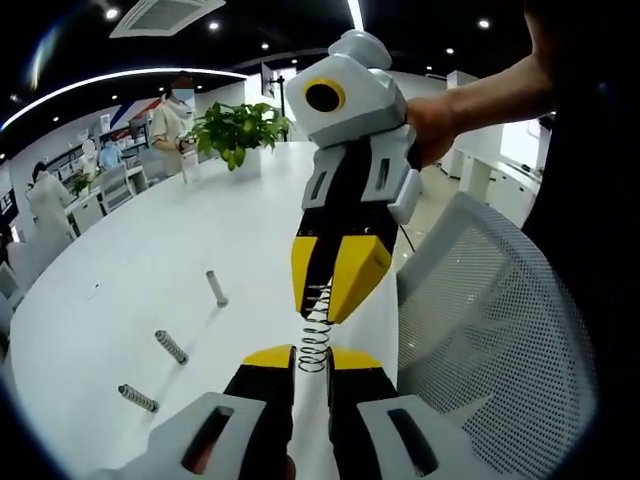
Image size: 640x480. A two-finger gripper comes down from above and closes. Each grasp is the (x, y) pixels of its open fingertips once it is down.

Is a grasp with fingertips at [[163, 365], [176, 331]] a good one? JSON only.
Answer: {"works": true}

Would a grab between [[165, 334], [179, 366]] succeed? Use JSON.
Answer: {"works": true}

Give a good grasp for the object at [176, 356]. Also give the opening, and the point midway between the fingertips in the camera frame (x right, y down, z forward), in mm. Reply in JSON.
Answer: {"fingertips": [[167, 358], [178, 339]], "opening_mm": 29, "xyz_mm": [-160, 113, 180]}

